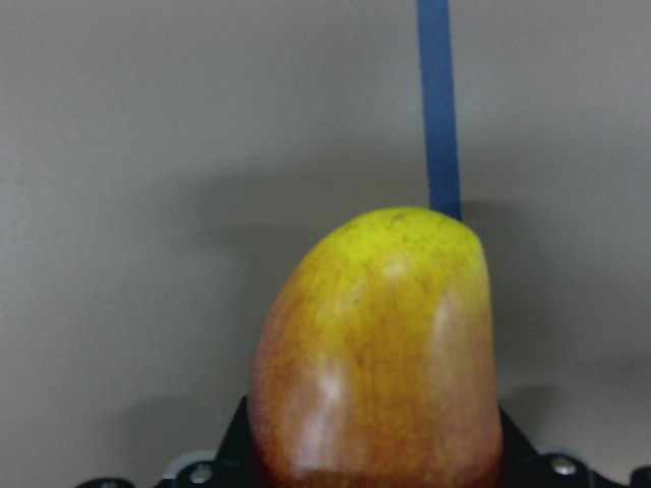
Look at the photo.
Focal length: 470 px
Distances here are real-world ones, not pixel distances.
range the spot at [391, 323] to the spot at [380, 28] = 10 centimeters.
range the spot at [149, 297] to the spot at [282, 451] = 7 centimeters.
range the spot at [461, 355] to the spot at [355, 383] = 3 centimeters.
